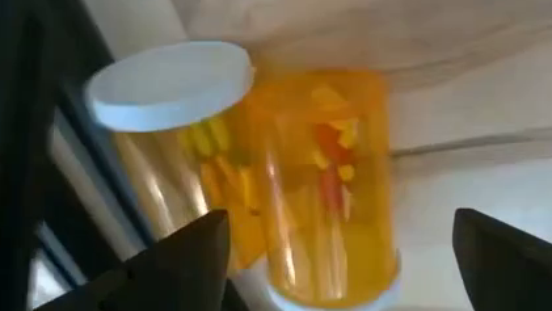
Guess how far the orange pill bottle at pixel (325, 186) is from the lens. 13.1 cm
How far is the white cap at pixel (169, 85) from me, looking through this camera? 12.6 cm
At what distance from the camera does the spot at (494, 24) appear? 11.7 cm
Depth reading at the spot at (543, 78)? 12.0 cm
How far from the camera would you say the spot at (548, 104) is? 12.4 cm
Camera distance of the spot at (530, 47)? 11.7 cm
distance from the white cap at pixel (169, 85) to the spot at (494, 24)? 9.6 cm
From the camera, how far is the spot at (345, 34)? 13.3 cm
